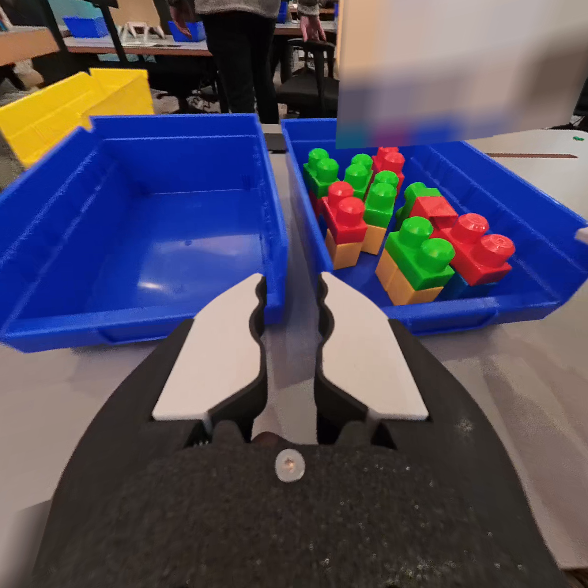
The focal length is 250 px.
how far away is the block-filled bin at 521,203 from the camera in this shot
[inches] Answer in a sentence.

The distance from the camera to the block-filled bin at 521,203 is 9.2 inches.

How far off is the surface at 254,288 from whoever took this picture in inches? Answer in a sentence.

Seen from the camera, the surface at 254,288 lies at a depth of 4.4 inches.

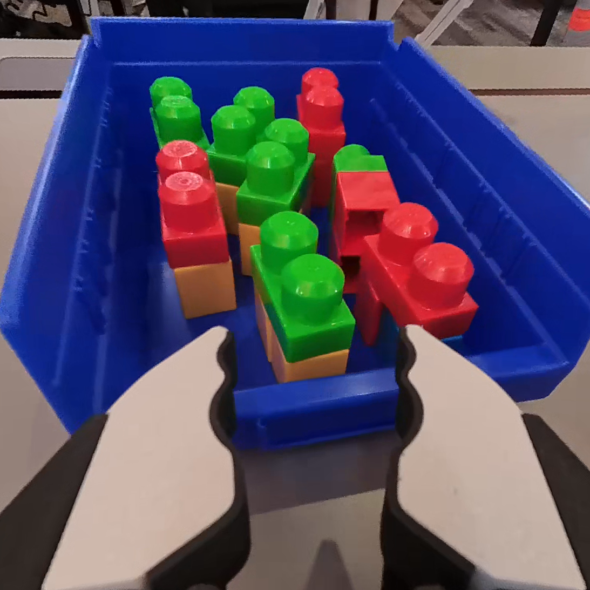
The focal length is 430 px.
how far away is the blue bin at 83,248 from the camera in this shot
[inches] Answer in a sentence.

The distance from the camera to the blue bin at 83,248 is 7.6 inches.

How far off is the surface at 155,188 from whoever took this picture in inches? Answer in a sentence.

Seen from the camera, the surface at 155,188 lies at a depth of 14.7 inches.

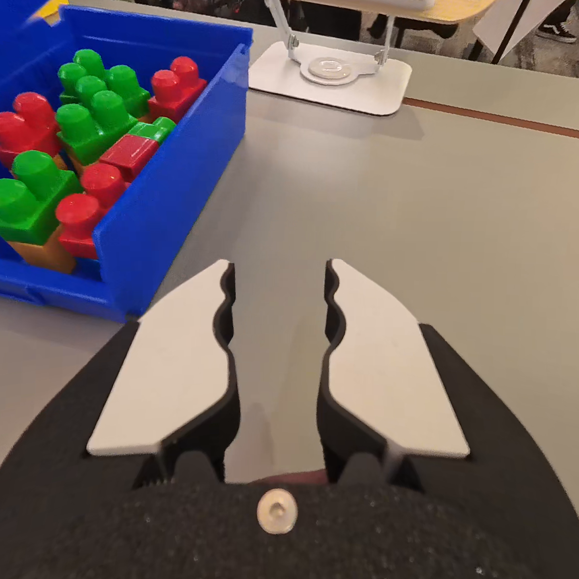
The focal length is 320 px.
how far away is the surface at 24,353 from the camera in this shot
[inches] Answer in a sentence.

The distance from the camera to the surface at 24,353 is 9.1 inches.

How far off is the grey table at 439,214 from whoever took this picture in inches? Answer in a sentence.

Seen from the camera, the grey table at 439,214 lies at a depth of 12.9 inches.

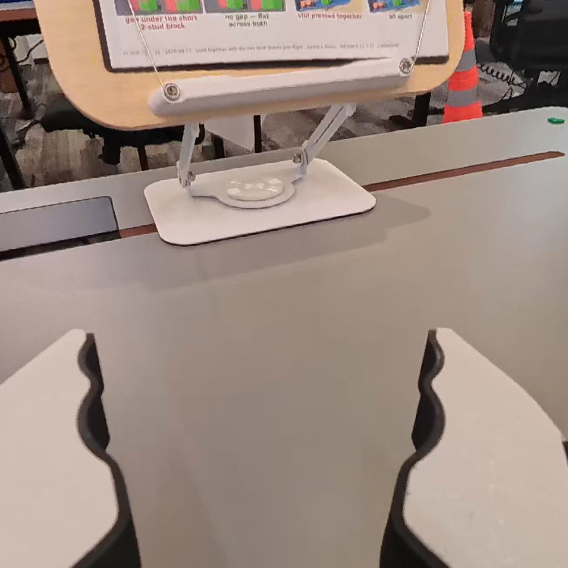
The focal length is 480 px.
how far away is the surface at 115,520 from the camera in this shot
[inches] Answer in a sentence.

The distance from the camera to the surface at 115,520 is 2.6 inches.

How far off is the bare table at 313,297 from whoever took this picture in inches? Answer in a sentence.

Seen from the camera, the bare table at 313,297 lies at a depth of 15.0 inches.

